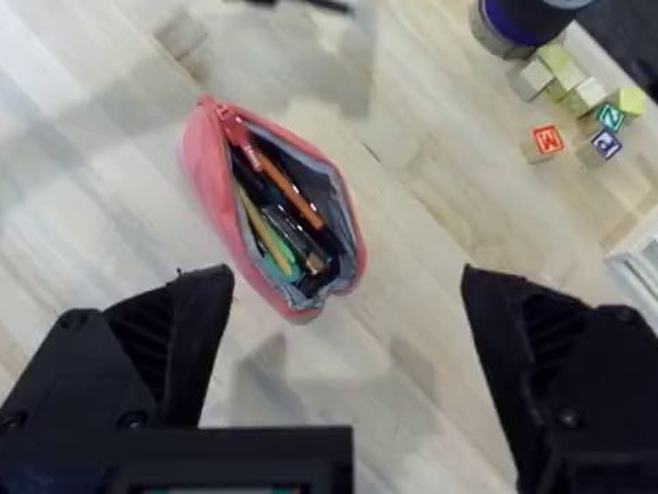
Query: Is the surface at (19, 81) more than 20 cm from where the picture was taken?
Result: Yes
Query: Could you estimate how far the surface at (262, 165) is from the camera?
Result: Approx. 48.4 cm
Query: What's the distance from my viewpoint to the surface at (222, 233)?
Result: Approx. 43.8 cm
Query: From the camera, how far is the surface at (278, 346)?
Result: Approx. 49.6 cm
Query: Next, the distance between the surface at (23, 350) and the surface at (278, 346).
Result: Approx. 23.2 cm
